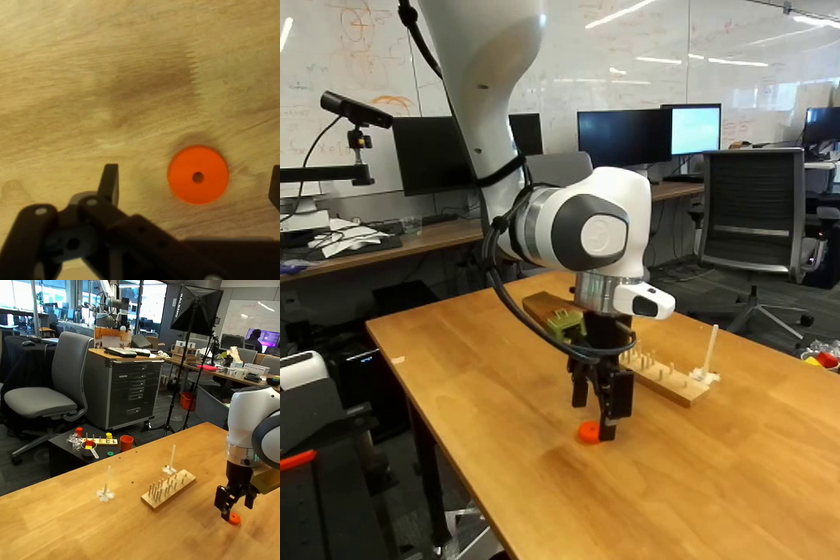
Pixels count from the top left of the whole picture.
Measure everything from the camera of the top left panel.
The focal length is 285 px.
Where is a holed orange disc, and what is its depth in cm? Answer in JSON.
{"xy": [198, 163], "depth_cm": 17.4}
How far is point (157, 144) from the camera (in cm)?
18.3
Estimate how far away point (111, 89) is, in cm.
18.0
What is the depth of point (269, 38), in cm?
16.8
